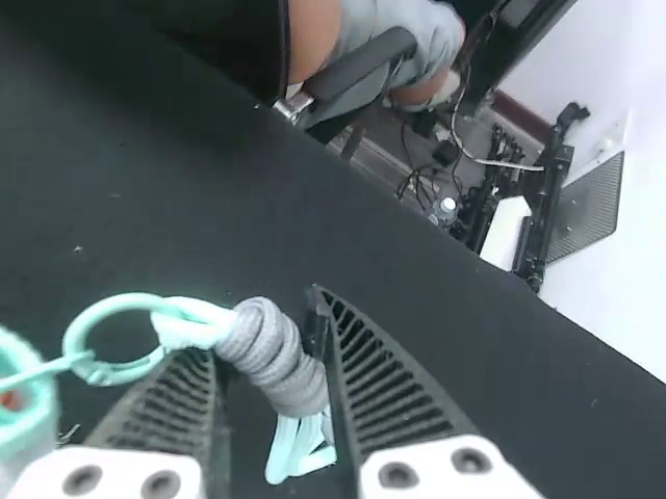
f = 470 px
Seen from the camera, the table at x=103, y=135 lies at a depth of 36.7cm.
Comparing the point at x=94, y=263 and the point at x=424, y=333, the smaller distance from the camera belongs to the point at x=94, y=263.
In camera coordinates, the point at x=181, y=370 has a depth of 10.1cm.
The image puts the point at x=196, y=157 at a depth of 38.1cm.
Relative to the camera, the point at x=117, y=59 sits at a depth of 40.1cm.
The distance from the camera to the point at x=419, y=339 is 36.8cm.
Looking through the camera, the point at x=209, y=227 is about 35.7cm away.
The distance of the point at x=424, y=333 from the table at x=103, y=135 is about 29.3cm.
